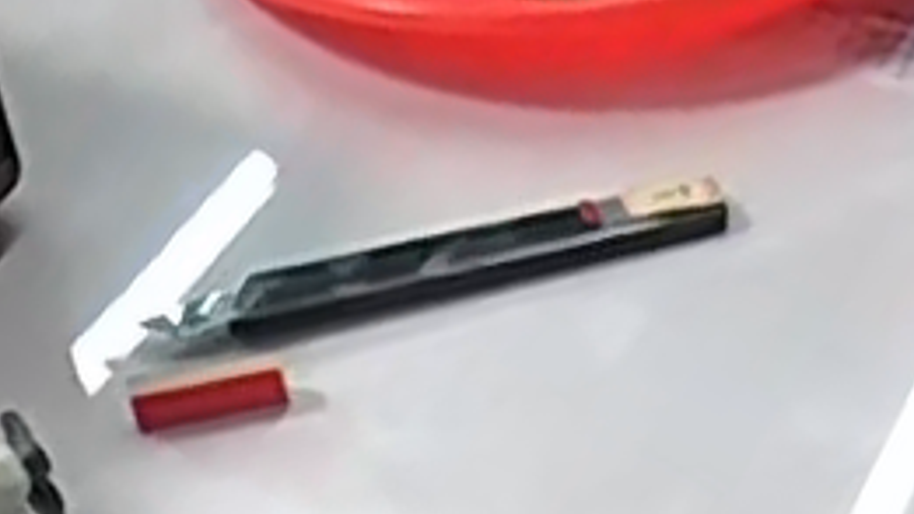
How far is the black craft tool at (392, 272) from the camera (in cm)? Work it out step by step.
Edge pixels: (130, 350), (731, 202)
Actual size across the view ≈ 14.8 cm
Size in pixels = √((731 - 130)² + (350 - 202)²) = 619 px
Focal length ≈ 2020 px
Depth = focal length × actual size / size in pixels = 2020 × 14.8 / 619 = 48.3 cm
